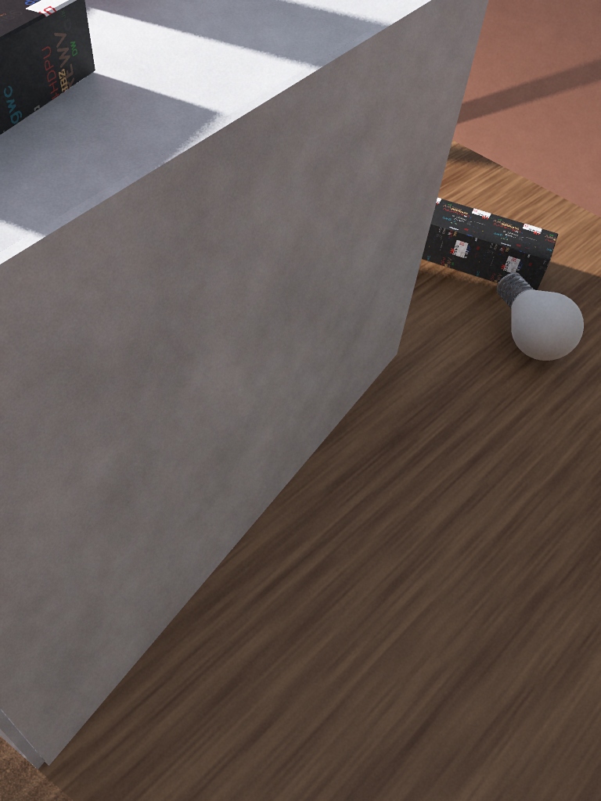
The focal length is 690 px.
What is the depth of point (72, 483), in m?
0.261
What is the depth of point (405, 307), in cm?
55.1
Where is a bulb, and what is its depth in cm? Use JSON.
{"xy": [541, 319], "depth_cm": 57.0}
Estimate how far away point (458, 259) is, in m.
0.673
